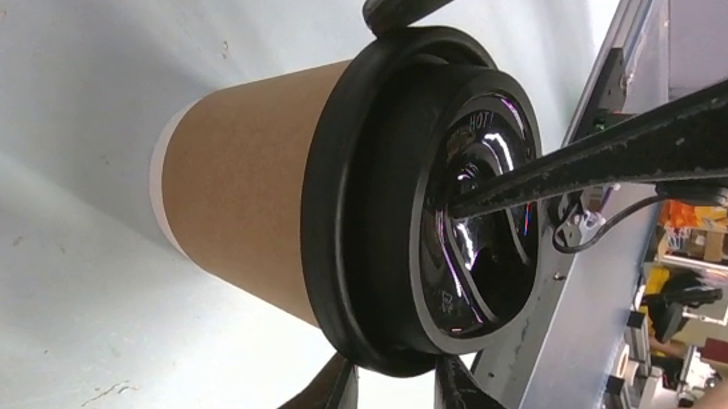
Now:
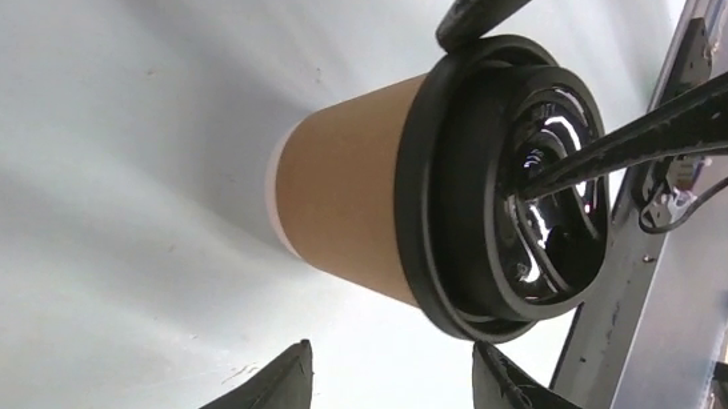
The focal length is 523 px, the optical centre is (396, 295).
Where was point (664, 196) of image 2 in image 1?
[577, 216]
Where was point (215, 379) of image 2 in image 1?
[72, 401]
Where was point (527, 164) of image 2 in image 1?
[460, 178]
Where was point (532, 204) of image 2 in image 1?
[461, 223]
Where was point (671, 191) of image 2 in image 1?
[583, 212]
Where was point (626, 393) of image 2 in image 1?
[528, 406]
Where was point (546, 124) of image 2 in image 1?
[484, 135]
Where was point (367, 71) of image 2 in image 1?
[284, 52]
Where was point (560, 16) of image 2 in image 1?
[493, 24]
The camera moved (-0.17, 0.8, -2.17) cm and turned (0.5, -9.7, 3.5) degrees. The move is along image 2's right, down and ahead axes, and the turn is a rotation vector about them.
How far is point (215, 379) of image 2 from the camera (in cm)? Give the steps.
Same point in image 1: (72, 401)
Lens distortion: small
With the camera's turn undone = (72, 401) rotated by (-0.5, 9.7, -3.5) degrees = (190, 412)
Disparity in y = 412 - 379 = 33 px
Pixels from centre = 412 - 295 = 117 px
Depth = (focal length * move down - pixels from centre * move ahead) / disparity = (523 * 0.8 - 117 * (-2.17)) / 33 = (418.4 - (-253.89)) / 33 = 672.29 / 33 = 20.4 cm
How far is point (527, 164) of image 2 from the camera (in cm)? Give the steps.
Same point in image 1: (460, 178)
Lens distortion: small
With the camera's turn undone = (460, 178) rotated by (-0.5, 9.7, -3.5) degrees = (545, 172)
Disparity in x = 545 - 527 = 18 px
Pixels from centre = 545 - 396 = 149 px
Depth = (focal length * move right - pixels from centre * move ahead) / disparity = (523 * (-0.17) - 149 * (-2.17)) / 18 = (-88.91 - (-323.33)) / 18 = 234.42 / 18 = 13.0 cm
